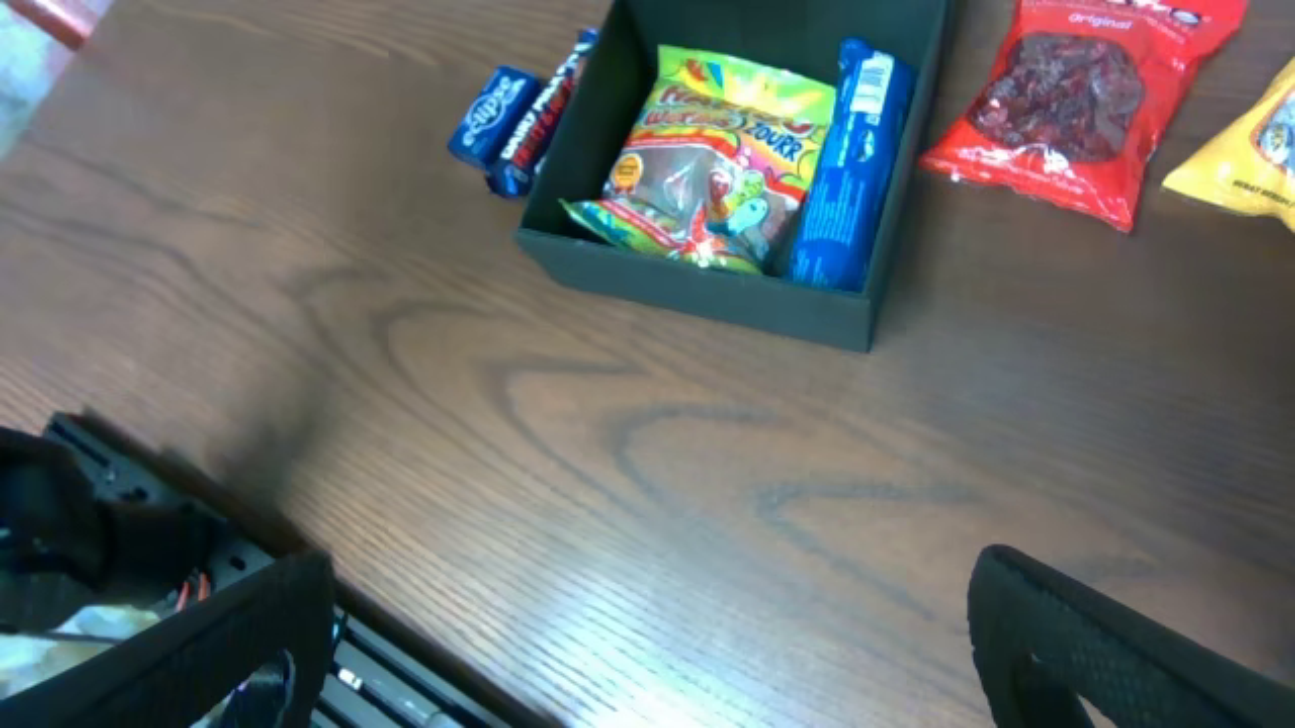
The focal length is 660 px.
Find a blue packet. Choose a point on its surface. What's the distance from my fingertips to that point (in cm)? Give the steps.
Where the fingertips would meet: at (639, 601), depth ≈ 9.5 cm
Blue packet: at (510, 92), depth ≈ 48.6 cm
Forward = object depth - fingertip depth = 48.6 - 9.5 = 39.1 cm
Right of the fingertips ≈ -9.6 cm
Down from the fingertips ≈ -23.4 cm
Total distance = √(forward² + right² + down²) = √(39.1² + (-9.6)² + (-23.4)²) = 46.6 cm
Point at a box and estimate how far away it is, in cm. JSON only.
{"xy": [784, 33], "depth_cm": 40.1}
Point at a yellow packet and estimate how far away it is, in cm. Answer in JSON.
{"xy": [1239, 174], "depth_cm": 32.4}
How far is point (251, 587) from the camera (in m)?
0.078
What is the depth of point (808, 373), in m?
0.378
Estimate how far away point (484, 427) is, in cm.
43.0
